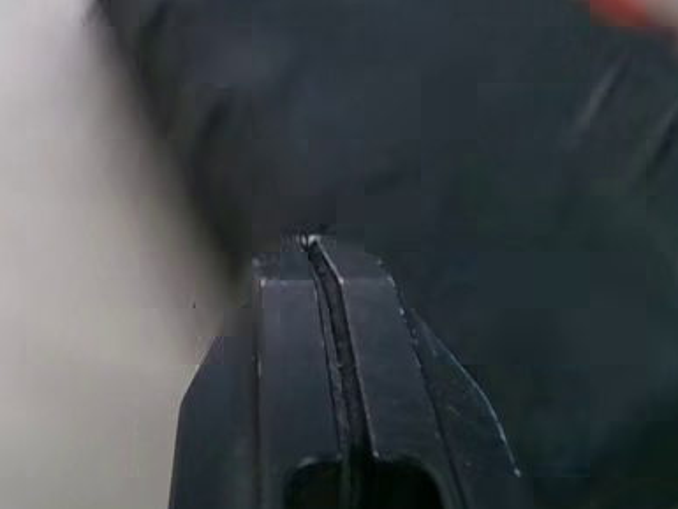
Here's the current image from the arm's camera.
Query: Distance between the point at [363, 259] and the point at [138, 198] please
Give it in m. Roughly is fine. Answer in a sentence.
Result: The vector from the point at [363, 259] to the point at [138, 198] has a length of 0.13 meters.
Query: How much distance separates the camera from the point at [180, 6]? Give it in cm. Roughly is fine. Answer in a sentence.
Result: In camera coordinates, the point at [180, 6] has a depth of 19 centimeters.
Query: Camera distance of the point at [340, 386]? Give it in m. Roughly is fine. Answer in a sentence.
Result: The distance between the lens and the point at [340, 386] is 0.07 meters.
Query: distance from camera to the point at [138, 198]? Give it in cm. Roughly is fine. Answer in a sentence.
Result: Measured from the camera, the point at [138, 198] is 19 centimeters away.
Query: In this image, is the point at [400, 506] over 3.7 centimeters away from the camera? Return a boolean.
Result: true
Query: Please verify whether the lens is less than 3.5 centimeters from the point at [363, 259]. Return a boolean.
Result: false
